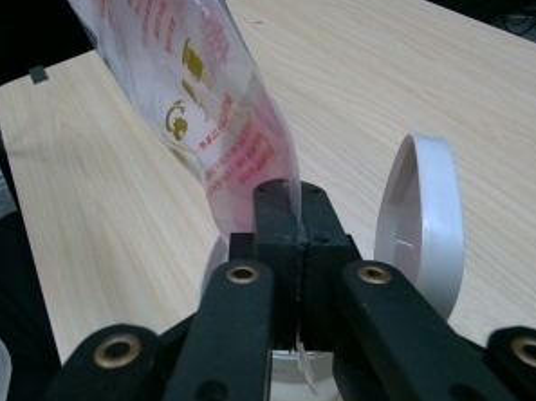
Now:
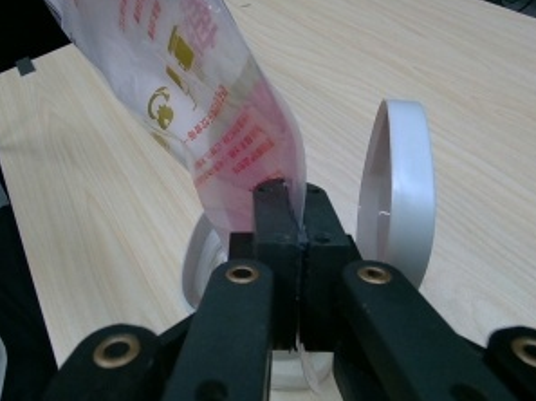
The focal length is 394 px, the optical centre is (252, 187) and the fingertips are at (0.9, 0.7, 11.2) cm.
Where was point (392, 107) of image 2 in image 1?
[419, 142]
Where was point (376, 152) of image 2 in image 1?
[396, 182]
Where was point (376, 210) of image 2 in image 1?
[393, 237]
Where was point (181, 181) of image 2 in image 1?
[192, 195]
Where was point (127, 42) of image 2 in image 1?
[149, 58]
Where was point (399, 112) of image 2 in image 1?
[426, 148]
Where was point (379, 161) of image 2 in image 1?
[399, 191]
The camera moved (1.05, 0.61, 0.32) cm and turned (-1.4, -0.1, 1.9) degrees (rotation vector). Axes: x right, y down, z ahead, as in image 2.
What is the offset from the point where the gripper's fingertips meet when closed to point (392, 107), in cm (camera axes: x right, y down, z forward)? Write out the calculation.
In image 1: (419, 142)
Lens distortion: small
Without the rotation = (419, 142) rotated by (1.4, 0.1, -1.9) degrees = (419, 127)
Disparity in x = 419 − 392 = 27 px
Pixels from centre = 419 − 252 = 167 px
Depth = (focal length × move right − pixels from centre × move ahead) / disparity = (394 × 1.05 − 167 × 0.32) / 27 = (413.7 − 53.44) / 27 = 360.26 / 27 = 13.3 cm
Right of the camera = (x − centre x) × depth / focal length = (392 − 252) × 13.3 / 394 = 4.7 cm
Down from the camera = (y − centre y) × depth / focal length = (107 − 187) × 13.3 / 394 = -2.7 cm
From the fingertips = (right, down, depth) − fingertips = (4.7, -2.7, 13.3) − (0.9, 0.7, 11.2) = (3.8, -3.4, 2.1) cm
Is that point where the fingertips would close? no
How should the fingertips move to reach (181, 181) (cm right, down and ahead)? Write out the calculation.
In image 1: (192, 195)
Lens distortion: small
Without the rotation = (192, 195) rotated by (1.4, 0.1, -1.9) degrees = (193, 187)
Disparity in x = 193 − 181 = 12 px
Pixels from centre = 193 − 252 = -59 px
Depth = (focal length × move right − pixels from centre × move ahead) / disparity = (394 × 1.05 − (-59) × 0.32) / 12 = (413.7 − (-18.88)) / 12 = 432.58 / 12 = 36.0 cm
Right of the camera = (x − centre x) × depth / focal length = (181 − 252) × 36.0 / 394 = -6.5 cm
Down from the camera = (y − centre y) × depth / focal length = (181 − 187) × 36.0 / 394 = -0.5 cm
From the fingertips = (right, down, depth) − fingertips = (-6.5, -0.5, 36.0) − (0.9, 0.7, 11.2) = (-7.4, -1.2, 24.8) cm
Is that point where the fingertips would close? no
